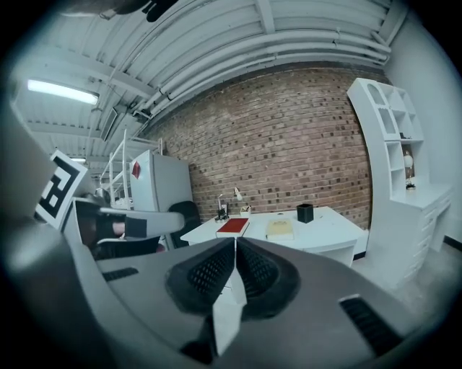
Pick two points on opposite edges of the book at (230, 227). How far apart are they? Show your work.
Actual span ≈ 18.4 cm
Endpoints: (220, 228), (246, 227)
Span in pixels = √((246 - 220)² + (228 - 227)²) = 26 px
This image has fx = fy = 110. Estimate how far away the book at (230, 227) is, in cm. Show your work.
Distance from the camera = focal length × actual span / span in pixels = 110 × 18.4 / 26 = 77.8 cm
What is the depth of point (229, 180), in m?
1.217
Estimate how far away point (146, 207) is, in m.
0.879
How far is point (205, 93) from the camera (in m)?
1.283
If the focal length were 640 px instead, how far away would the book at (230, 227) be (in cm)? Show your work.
Distance from the camera = focal length × actual span / span in pixels = 640 × 18.4 / 26 = 452.9 cm
